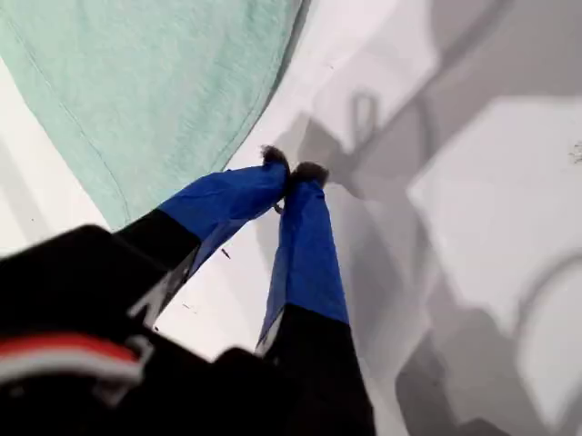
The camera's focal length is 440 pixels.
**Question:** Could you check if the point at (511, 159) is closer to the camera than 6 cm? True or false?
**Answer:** False

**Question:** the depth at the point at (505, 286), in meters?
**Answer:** Approx. 0.135 m

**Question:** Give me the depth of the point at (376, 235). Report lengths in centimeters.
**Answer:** Approx. 15.6 cm

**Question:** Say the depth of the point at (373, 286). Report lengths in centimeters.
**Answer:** Approx. 16.3 cm

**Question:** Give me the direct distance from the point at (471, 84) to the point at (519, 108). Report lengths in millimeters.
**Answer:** Approx. 14 mm

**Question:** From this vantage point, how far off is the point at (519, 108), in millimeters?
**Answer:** Approx. 118 mm

